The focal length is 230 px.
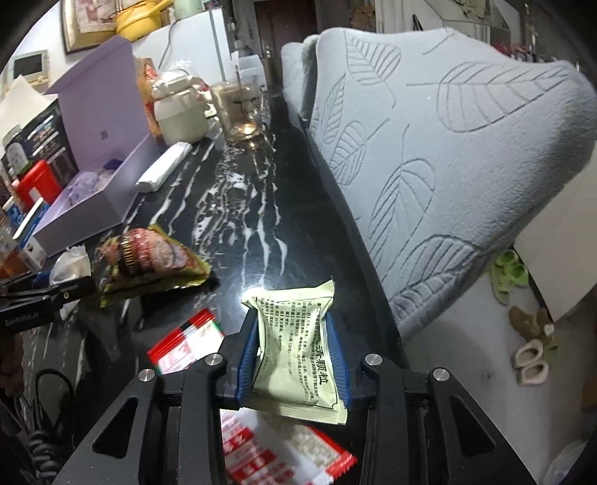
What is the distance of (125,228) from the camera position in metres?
0.238

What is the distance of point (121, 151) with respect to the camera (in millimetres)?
343

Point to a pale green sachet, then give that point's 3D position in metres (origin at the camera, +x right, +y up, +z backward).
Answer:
(299,343), at (0.002, -0.042, -0.104)

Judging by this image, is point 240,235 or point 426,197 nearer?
point 426,197

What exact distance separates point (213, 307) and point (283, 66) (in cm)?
89.8

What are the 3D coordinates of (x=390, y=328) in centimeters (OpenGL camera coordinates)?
(6.4, -4.9, -13.7)

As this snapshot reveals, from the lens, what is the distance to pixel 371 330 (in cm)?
13.7

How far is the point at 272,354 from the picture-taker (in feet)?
0.323

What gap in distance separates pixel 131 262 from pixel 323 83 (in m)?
0.399

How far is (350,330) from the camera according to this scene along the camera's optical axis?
139 millimetres

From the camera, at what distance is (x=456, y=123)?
12.4cm

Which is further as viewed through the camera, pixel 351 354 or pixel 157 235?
pixel 157 235

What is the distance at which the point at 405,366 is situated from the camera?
0.393ft

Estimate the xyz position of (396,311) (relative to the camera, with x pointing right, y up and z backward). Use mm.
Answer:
(95, -53, -195)

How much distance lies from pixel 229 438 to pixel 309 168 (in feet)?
0.902

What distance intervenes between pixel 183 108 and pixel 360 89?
0.300 m

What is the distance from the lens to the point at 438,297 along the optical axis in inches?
5.94

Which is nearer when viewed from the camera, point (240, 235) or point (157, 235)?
point (157, 235)
